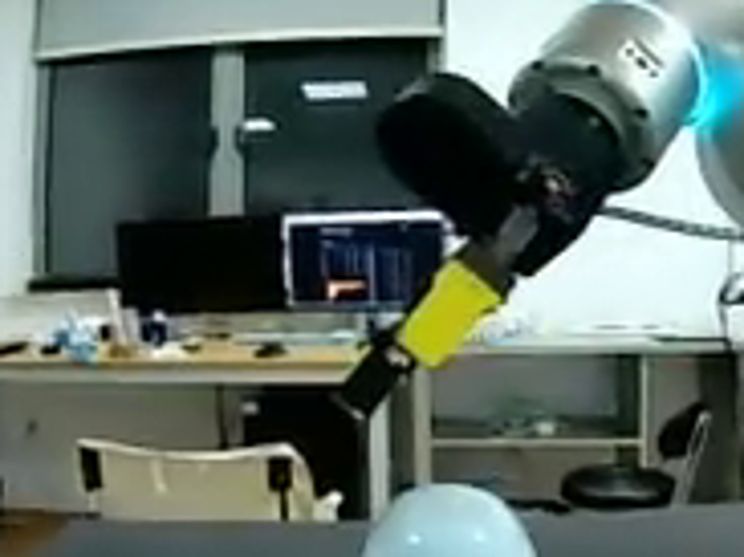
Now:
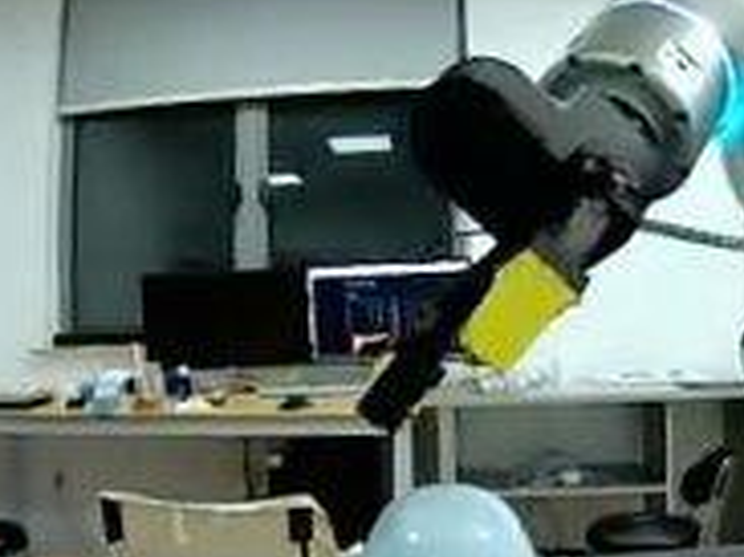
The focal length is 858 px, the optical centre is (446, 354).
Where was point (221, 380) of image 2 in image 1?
[195, 326]
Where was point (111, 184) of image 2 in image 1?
[86, 129]
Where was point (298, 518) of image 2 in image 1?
[277, 467]
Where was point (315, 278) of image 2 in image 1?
[290, 225]
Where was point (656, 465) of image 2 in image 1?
[630, 418]
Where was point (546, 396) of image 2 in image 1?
[522, 346]
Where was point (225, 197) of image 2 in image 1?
[201, 142]
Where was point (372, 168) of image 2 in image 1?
[345, 114]
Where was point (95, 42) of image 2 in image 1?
out of view
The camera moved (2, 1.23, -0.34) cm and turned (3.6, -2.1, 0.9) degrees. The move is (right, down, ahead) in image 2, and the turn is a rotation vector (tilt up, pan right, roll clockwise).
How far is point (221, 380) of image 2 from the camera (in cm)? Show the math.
In image 1: (195, 326)
Lens distortion: too large to triangulate
Depth ≈ 271.1 cm
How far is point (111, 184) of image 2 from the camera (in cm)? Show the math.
In image 1: (86, 129)
Lens distortion: too large to triangulate
Depth ≈ 311.7 cm
